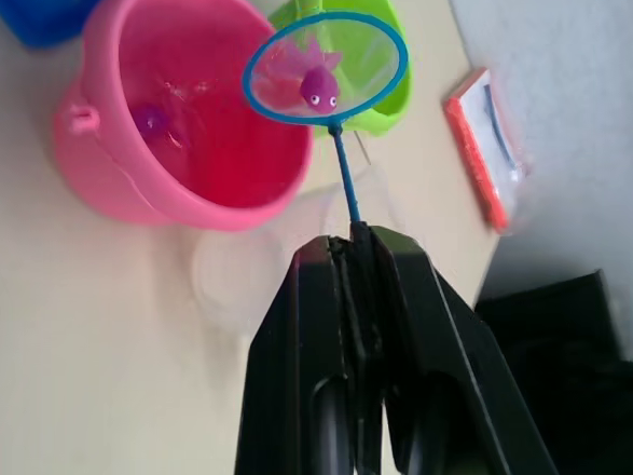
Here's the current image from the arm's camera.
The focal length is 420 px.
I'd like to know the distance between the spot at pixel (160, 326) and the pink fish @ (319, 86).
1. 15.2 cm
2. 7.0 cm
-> 1.
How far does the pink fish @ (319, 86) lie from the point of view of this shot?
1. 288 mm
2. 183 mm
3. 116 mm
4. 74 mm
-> 2.
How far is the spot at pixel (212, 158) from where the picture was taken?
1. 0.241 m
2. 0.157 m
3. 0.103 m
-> 1.
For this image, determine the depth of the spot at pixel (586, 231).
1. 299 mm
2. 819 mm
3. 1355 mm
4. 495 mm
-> 2.
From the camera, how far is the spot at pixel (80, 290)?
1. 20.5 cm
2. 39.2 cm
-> 1.
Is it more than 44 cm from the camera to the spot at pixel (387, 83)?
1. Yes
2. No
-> 2.
